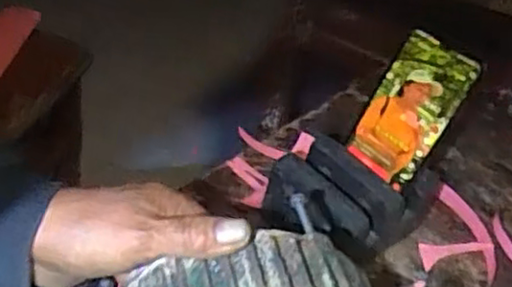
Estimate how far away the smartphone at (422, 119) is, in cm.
58.9
